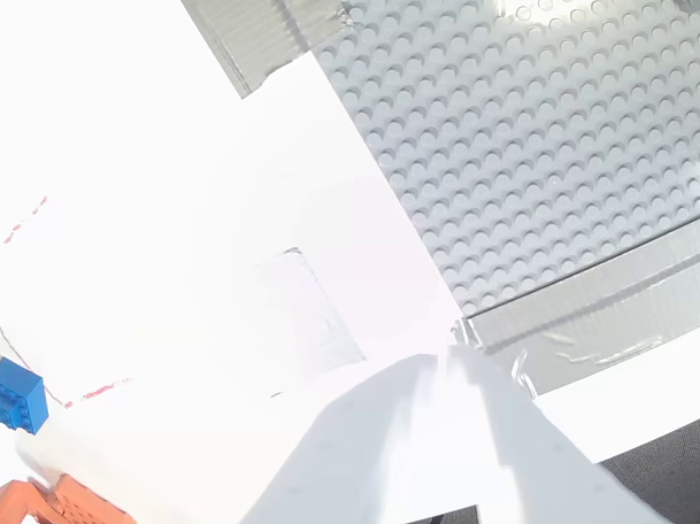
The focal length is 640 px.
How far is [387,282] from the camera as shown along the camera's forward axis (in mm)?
236

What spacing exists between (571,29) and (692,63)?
0.045 metres

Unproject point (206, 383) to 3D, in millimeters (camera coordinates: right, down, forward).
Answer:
(-66, 56, 277)

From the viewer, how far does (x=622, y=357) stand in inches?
9.20

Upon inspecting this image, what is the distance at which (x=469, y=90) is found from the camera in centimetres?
19.7

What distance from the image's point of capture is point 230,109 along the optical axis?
0.710 ft

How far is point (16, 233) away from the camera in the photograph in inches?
10.33

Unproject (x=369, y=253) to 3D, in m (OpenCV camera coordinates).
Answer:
(0.007, -0.003, 0.232)

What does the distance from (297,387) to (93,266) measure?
107 millimetres

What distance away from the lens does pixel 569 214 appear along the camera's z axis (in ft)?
0.688

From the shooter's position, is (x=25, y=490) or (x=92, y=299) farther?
(x=25, y=490)

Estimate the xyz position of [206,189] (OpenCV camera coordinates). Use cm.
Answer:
(-5.5, -2.7, 23.2)

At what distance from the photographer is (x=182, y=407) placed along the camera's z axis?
0.288 metres

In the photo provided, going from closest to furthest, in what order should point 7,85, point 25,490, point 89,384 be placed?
point 7,85
point 89,384
point 25,490

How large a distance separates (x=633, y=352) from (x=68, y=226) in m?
0.248

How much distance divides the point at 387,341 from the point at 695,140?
0.143 m

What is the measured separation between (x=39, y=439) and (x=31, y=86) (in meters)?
0.229

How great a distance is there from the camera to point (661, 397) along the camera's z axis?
0.240 meters

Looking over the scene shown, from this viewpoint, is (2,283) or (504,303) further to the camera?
(2,283)

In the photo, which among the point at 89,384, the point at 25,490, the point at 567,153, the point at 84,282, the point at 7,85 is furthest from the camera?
the point at 25,490

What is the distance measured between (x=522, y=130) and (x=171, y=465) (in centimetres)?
24.7

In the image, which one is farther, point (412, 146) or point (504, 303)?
point (504, 303)

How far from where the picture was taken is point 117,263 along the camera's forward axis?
256mm
